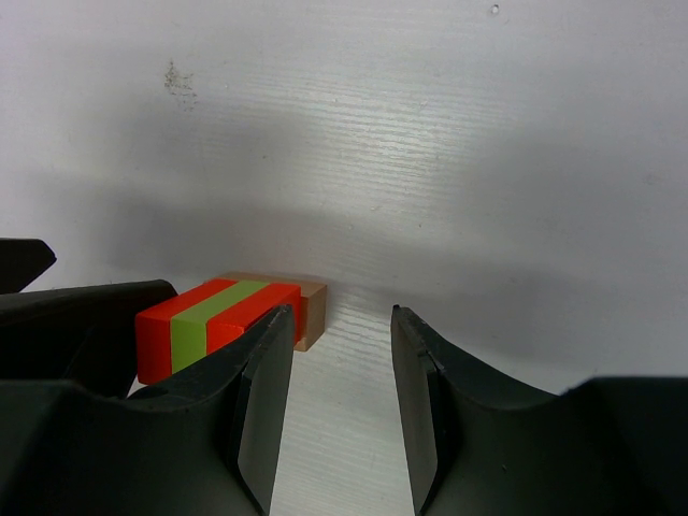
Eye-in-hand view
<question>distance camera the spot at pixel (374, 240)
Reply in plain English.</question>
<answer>I'd estimate 185 mm.</answer>
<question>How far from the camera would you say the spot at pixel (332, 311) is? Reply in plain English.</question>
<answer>Maybe 196 mm.</answer>
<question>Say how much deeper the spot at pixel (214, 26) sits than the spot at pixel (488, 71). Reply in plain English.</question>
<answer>27 mm, approximately.</answer>
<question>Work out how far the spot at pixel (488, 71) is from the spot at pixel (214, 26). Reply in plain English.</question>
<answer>Estimated: 121 mm.</answer>
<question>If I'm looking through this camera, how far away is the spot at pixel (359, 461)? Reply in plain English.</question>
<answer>206 mm from the camera.</answer>
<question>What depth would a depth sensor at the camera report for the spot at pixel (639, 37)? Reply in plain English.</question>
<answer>That's 146 mm.</answer>
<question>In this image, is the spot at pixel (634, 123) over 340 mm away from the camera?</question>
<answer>No</answer>
